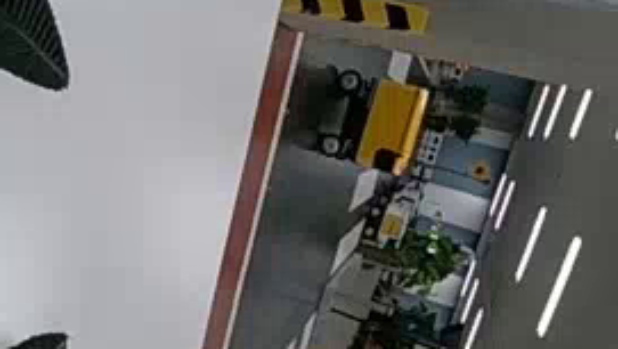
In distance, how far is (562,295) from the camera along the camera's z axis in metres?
5.97

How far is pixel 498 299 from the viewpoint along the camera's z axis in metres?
9.21

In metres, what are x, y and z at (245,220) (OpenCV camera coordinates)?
(-0.407, 0.290, 3.090)

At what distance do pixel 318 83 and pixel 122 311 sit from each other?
11.379ft

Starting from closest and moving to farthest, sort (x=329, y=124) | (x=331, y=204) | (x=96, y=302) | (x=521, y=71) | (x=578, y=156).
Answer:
(x=96, y=302)
(x=521, y=71)
(x=329, y=124)
(x=331, y=204)
(x=578, y=156)

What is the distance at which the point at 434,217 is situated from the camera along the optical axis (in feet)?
41.30

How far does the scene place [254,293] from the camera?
368.8 centimetres

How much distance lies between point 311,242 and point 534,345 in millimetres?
3329

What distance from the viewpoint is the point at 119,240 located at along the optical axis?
407 millimetres

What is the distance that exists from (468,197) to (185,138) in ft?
41.32

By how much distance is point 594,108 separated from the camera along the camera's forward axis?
7600 mm

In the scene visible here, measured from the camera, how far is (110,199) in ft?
1.25

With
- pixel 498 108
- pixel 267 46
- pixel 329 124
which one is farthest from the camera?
pixel 498 108

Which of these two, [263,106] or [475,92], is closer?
[263,106]

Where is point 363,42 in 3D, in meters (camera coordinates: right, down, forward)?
(0.284, -0.703, 2.736)

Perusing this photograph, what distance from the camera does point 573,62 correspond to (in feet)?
6.69

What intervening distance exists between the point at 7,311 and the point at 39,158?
4.13 inches

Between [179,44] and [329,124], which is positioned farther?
[329,124]

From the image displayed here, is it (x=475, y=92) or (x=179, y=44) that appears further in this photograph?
(x=475, y=92)

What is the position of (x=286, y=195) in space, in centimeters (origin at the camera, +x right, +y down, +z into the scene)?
(-18.1, 16.0, 377.9)

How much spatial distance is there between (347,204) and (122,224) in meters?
6.04

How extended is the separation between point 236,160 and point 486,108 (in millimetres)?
12874

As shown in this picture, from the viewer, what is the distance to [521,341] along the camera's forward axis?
22.674 feet
